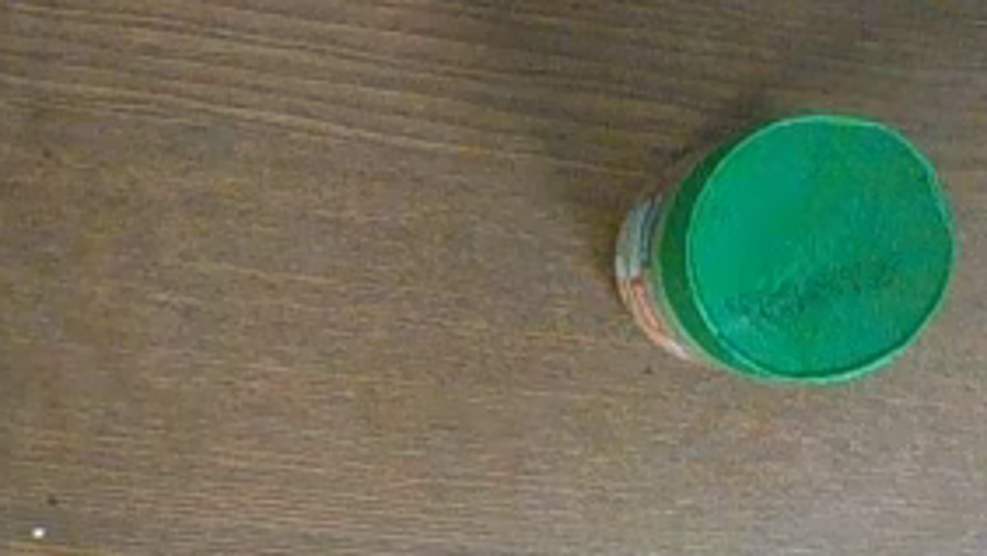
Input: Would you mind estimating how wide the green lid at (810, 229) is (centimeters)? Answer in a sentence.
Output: My estimate is 7.0 centimetres.
